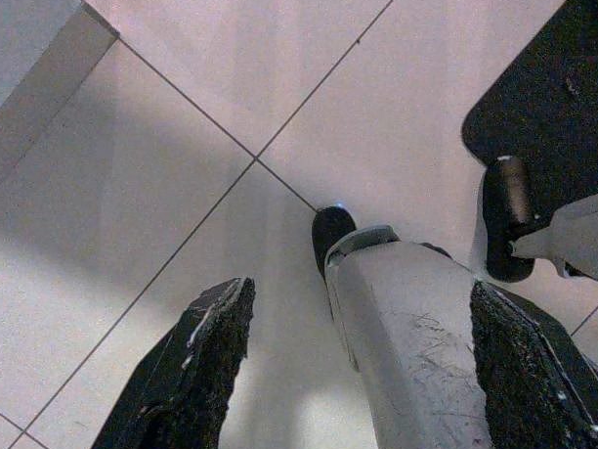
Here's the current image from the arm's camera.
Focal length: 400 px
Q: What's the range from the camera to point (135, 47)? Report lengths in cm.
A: approximately 58.1 centimetres
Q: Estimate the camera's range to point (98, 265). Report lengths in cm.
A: approximately 61.1 centimetres
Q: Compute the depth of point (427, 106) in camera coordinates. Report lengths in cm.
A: approximately 61.4 centimetres
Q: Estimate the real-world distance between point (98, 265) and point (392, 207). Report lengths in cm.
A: approximately 46.3 centimetres
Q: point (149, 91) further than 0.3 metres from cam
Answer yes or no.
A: yes
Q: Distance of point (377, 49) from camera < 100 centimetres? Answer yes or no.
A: yes
